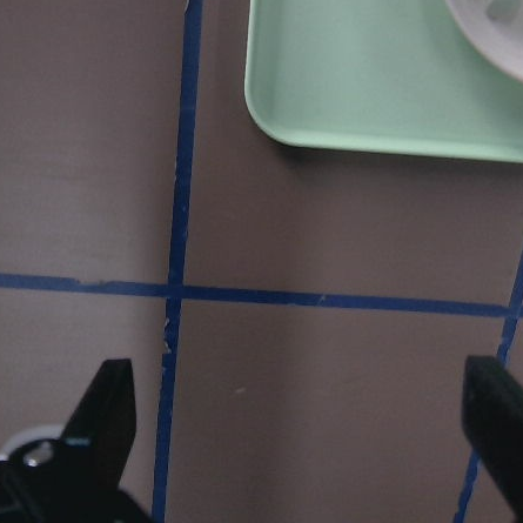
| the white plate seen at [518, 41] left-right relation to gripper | right |
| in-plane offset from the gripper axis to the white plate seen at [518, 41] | 15 cm right / 12 cm up |
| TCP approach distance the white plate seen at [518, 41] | 22 cm |
